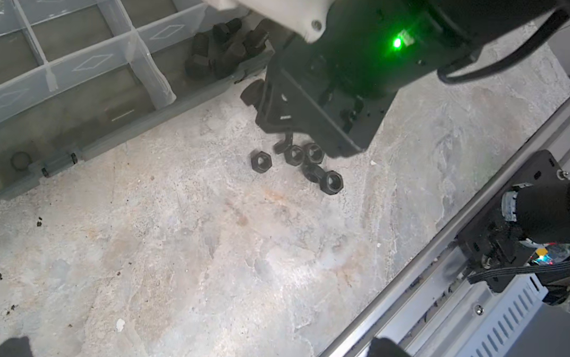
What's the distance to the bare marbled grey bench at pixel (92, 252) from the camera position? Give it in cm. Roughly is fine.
27 centimeters from the camera.
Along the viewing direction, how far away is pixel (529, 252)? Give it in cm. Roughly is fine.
Approximately 50 centimeters.
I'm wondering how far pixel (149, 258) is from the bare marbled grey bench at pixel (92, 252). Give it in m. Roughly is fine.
0.05 meters or so.
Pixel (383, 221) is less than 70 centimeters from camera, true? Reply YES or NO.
YES
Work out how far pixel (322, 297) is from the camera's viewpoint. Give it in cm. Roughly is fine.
It's 37 centimeters away.
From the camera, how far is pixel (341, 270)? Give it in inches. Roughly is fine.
Approximately 15 inches.
